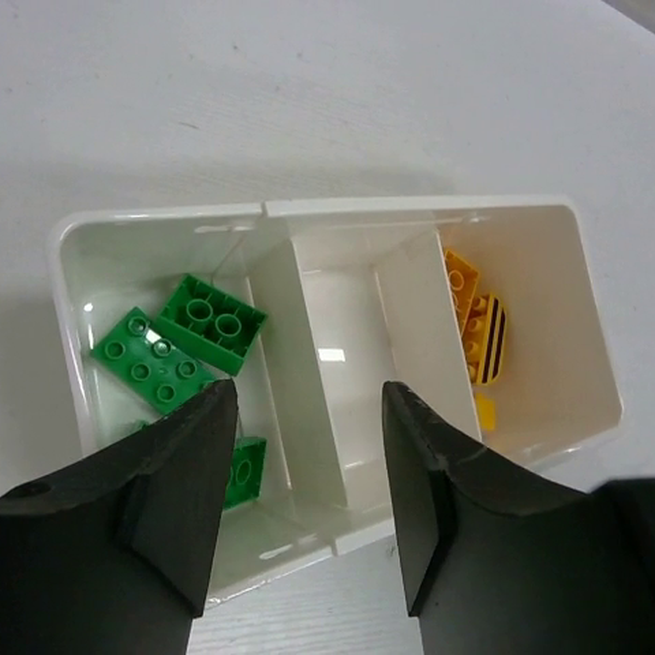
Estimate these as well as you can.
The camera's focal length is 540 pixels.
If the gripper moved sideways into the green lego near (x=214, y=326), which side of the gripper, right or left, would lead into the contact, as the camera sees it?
left
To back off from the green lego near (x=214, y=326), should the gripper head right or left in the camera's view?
right
